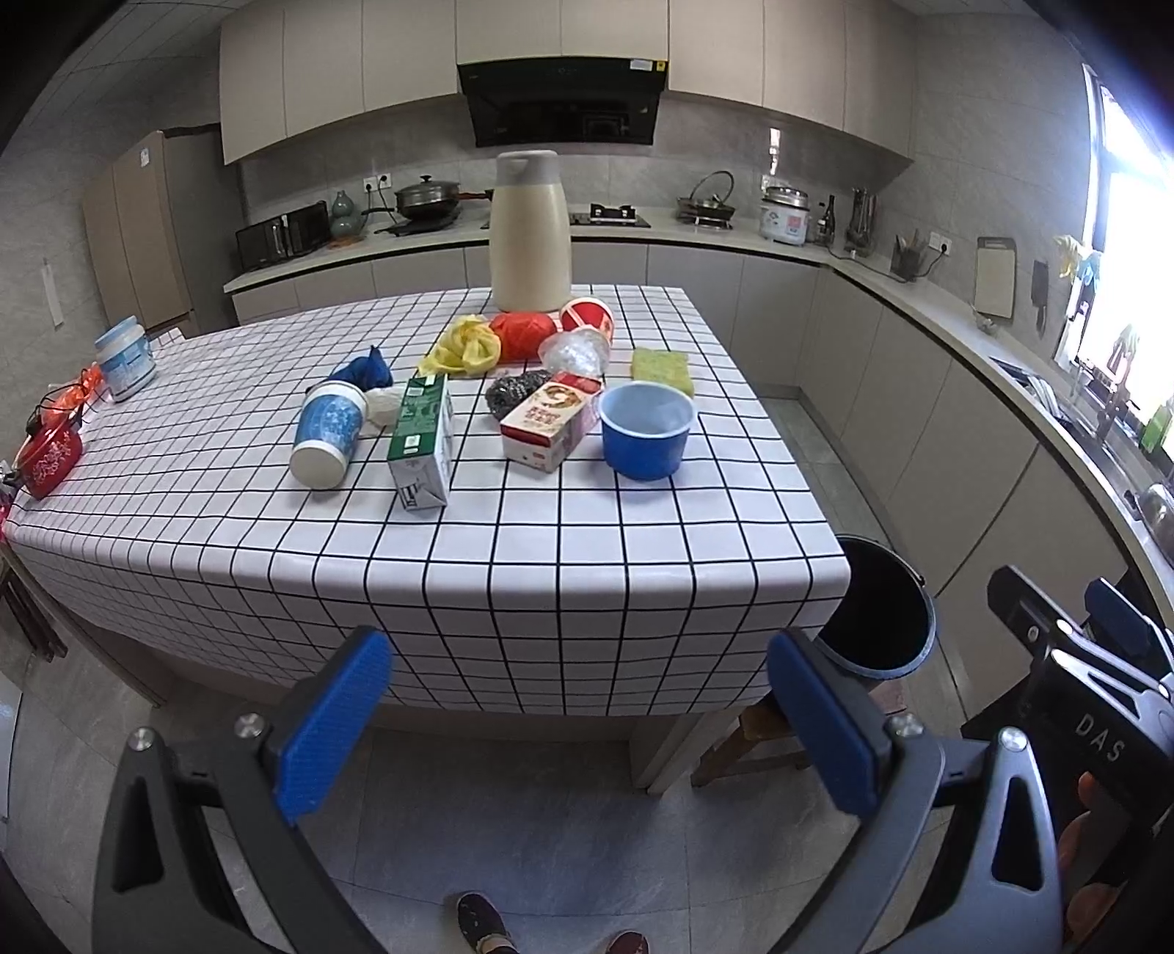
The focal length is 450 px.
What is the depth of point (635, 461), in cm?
34.4
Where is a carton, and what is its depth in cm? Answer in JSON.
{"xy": [422, 439], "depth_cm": 31.7}
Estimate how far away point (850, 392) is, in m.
1.604
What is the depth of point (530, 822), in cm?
83.0
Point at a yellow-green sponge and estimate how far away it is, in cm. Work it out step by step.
Location: (650, 365)
Edges: (631, 367), (689, 374)
Span in the image = sqrt((689 - 631)**2 + (374 - 367)**2) = 58 px
Real span ~ 6.3 cm
Depth = focal length * real span / span in the image = 450 * 6.3 / 58 = 48.9 cm
